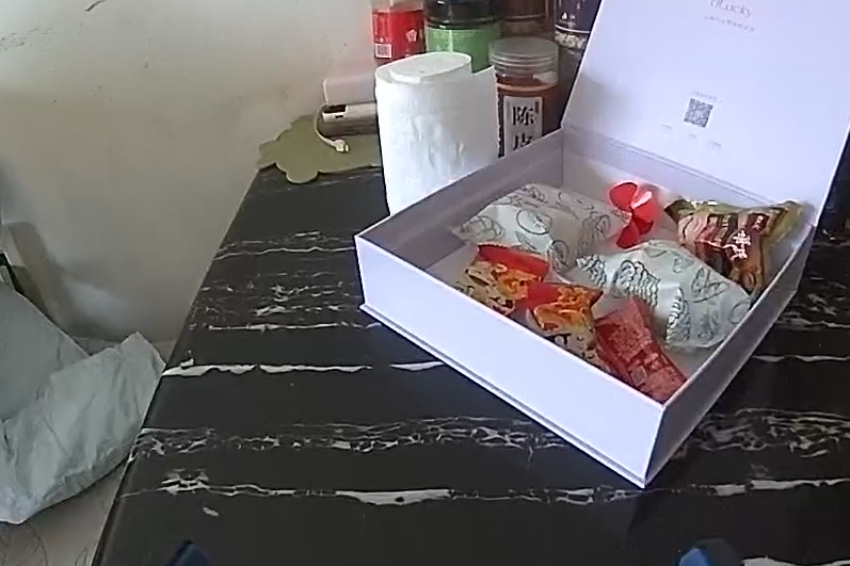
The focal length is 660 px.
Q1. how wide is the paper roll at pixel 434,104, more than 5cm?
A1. yes

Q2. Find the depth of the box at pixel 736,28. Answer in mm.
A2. Roughly 407mm.

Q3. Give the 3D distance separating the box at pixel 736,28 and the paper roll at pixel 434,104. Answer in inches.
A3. Estimated: 9.2in.

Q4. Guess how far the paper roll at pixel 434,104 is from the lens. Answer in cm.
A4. 43.0cm.

